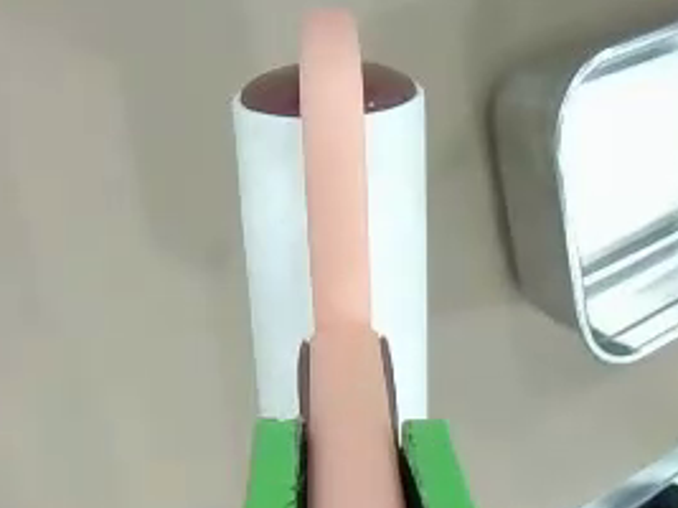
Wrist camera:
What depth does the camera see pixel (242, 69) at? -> Close to 31.2 centimetres.
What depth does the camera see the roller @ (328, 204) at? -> Close to 16.0 centimetres.
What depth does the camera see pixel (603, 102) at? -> Close to 38.7 centimetres.
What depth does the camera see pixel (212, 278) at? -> Close to 32.7 centimetres.
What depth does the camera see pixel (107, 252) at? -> Close to 30.7 centimetres.
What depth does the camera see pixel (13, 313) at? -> Close to 29.7 centimetres.
